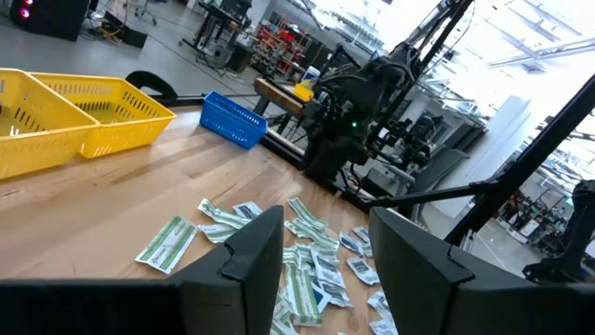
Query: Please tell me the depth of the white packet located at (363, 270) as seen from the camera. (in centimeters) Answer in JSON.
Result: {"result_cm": 49.5}
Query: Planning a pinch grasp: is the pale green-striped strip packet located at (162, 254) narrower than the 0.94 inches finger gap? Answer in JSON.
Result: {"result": false}
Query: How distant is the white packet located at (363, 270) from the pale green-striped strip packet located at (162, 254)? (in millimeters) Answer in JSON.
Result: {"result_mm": 320}
